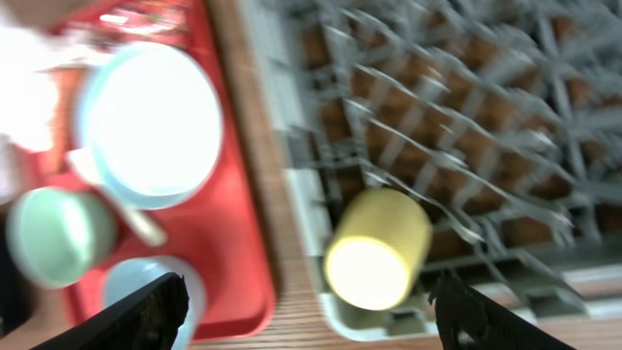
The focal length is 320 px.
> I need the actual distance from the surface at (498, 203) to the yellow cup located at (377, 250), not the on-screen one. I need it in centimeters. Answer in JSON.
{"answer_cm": 14.1}
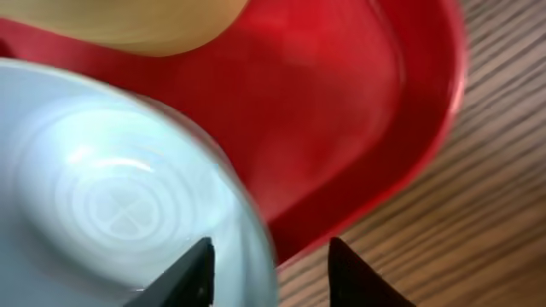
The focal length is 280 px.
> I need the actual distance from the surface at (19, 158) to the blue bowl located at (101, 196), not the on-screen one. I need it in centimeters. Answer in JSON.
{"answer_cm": 3.0}
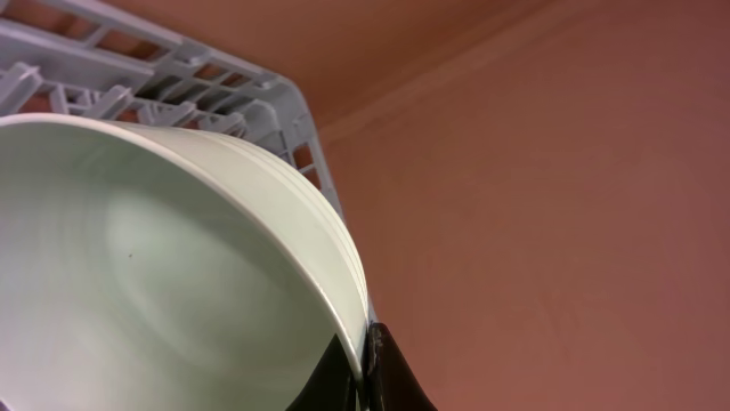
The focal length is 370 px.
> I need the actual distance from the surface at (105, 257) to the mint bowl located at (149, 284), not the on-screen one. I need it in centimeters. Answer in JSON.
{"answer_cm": 1.8}
